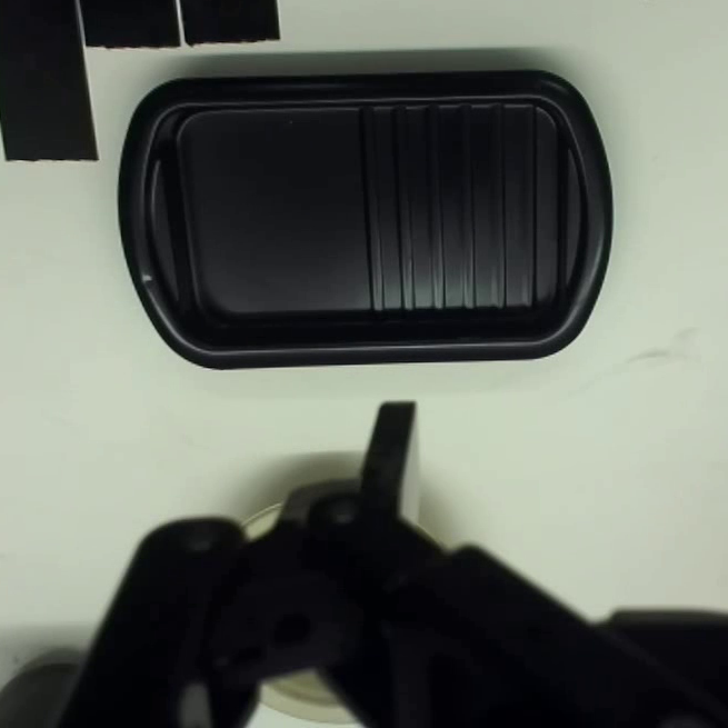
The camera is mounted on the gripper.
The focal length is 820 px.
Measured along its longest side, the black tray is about 25.5 centimeters.
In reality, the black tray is 15.0 centimeters wide.
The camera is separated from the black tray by 44.3 centimeters.
